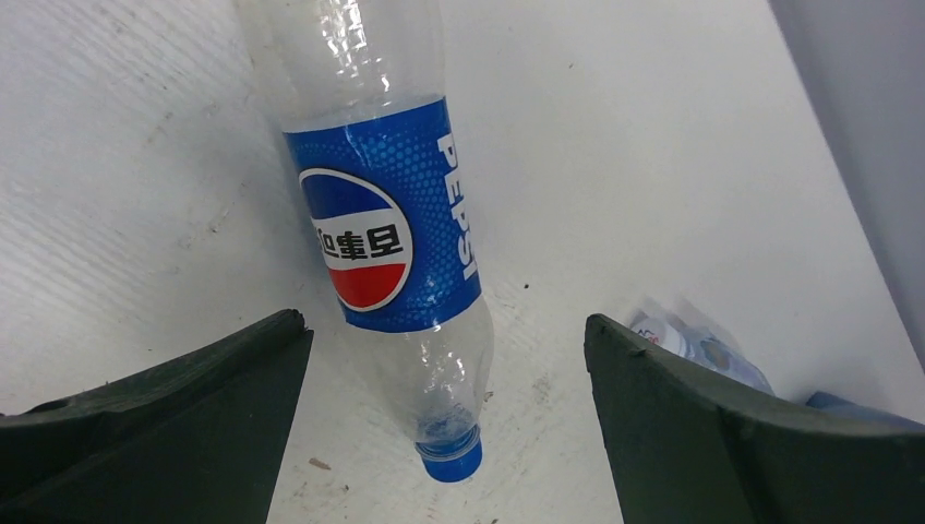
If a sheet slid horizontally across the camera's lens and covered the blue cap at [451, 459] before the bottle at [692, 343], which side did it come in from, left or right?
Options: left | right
left
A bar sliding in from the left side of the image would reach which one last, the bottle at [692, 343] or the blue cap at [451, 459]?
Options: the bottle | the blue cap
the bottle
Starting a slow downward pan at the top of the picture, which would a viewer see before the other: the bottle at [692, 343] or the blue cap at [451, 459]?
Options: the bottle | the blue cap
the bottle
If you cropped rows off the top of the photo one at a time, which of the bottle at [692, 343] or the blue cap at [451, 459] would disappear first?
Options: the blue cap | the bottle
the bottle
